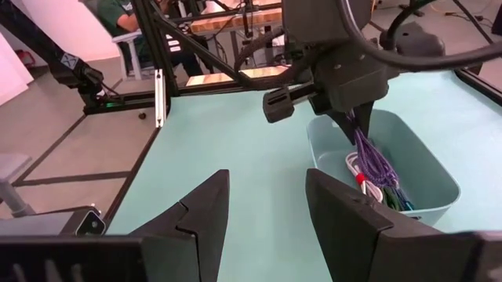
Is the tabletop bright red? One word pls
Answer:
No
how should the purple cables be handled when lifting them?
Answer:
Grip the bundle gently and lift slowly so the strands don't snag or tangle.
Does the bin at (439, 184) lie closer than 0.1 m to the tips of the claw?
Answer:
no
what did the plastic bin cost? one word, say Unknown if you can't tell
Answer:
Unknown
